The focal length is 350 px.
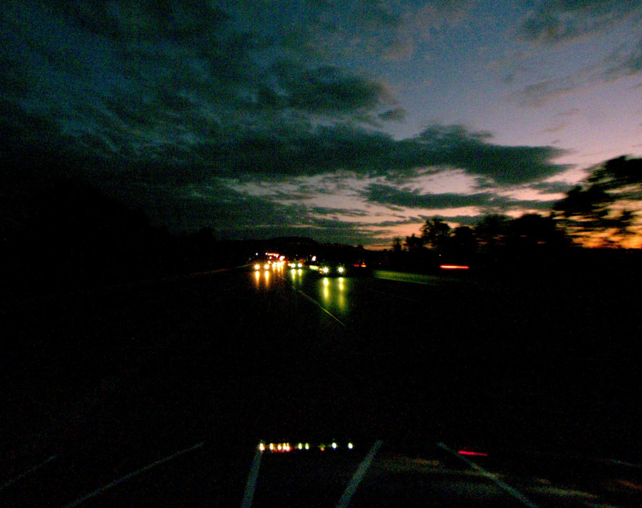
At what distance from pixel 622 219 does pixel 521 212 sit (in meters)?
12.1

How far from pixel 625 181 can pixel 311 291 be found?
31.2 metres

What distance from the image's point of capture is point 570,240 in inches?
1592

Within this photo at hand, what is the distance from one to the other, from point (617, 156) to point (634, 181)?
3.07 meters

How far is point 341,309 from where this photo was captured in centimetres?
1186

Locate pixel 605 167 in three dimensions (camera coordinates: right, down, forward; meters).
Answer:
(25.55, -7.60, 35.98)

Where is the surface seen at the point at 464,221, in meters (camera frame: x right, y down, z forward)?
(23.81, -5.03, 61.49)

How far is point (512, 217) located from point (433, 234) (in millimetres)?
20858

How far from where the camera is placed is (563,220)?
143 feet

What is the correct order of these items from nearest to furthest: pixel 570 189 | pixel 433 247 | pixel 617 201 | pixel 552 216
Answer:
pixel 617 201 → pixel 570 189 → pixel 552 216 → pixel 433 247

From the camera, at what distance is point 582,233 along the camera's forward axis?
3989cm

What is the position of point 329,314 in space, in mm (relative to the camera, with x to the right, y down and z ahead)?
(364, 1870, 10823)

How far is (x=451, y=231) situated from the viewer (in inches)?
2677

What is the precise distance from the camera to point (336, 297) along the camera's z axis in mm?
15720

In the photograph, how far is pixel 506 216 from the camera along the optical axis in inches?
2062

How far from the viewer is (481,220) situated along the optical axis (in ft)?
178

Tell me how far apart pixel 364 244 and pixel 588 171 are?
21.4 m

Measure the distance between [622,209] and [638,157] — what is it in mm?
7832

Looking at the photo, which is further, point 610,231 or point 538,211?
point 538,211

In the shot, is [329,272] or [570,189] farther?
[570,189]

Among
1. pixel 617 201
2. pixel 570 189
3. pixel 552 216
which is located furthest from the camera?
pixel 552 216

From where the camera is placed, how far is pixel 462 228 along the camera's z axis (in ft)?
202
